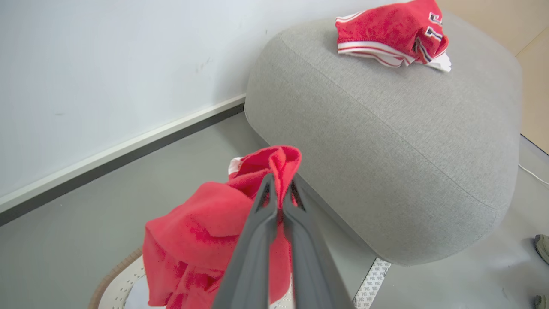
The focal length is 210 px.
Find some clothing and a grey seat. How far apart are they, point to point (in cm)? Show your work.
Clothing: pixel (391, 33), depth: about 33.9 cm
Grey seat: pixel (403, 132), depth: about 34.2 cm
Offset across the image: about 16.6 cm
Depth offset = 34.2 - 33.9 = 0.3 cm
Straight-line distance = sqrt(offset across the image^2 + depth offset^2) = sqrt(16.6^2 + 0.3^2) = 16.6 cm
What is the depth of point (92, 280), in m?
0.388
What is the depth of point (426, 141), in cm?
33.4
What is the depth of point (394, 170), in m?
0.350
